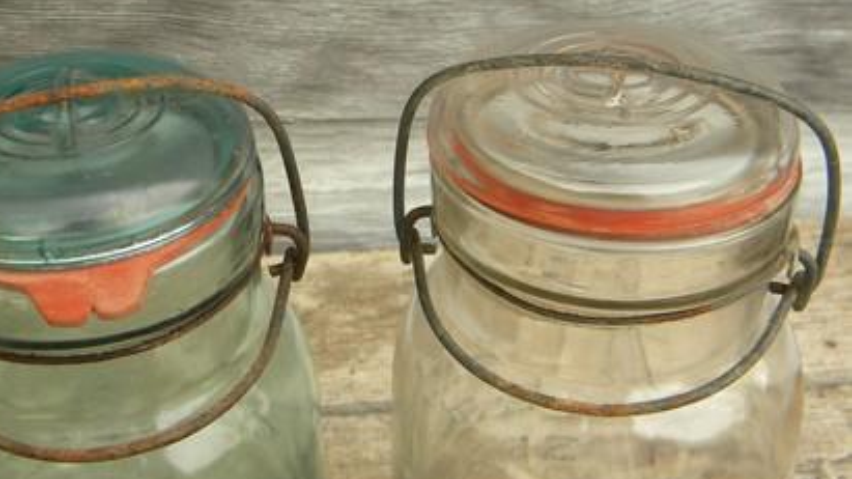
1. Looking at this photo, what's the depth of the jar's glass lid @ (616,142)? Tell me briefly.
Roughly 385 mm from the viewpoint.
2. how far away is the blue-green glass @ (69,166) from the camera in this shot
Tell me briefly.
Estimated at 382 mm.
3. What's the 3D distance the jar's glass lid @ (616,142) to the metal clamp @ (168,332)? Tell me briefly.
Around 94 mm, point to point.
4. Which one's nearer, the surface at (83,156) or the surface at (432,403)? Tell me briefly.
The surface at (83,156), I think.
5. What's the camera's distance to the orange rubber seal @ (618,218)? Tell me briefly.
Estimated at 374 mm.
6. Please report the distance between the lens and the metal clamp @ (168,332). Tell me briefly.
Estimated at 389 mm.
7. The surface at (608,270) is how far from the camera? Tell me briefly.
Looks like 390 mm.
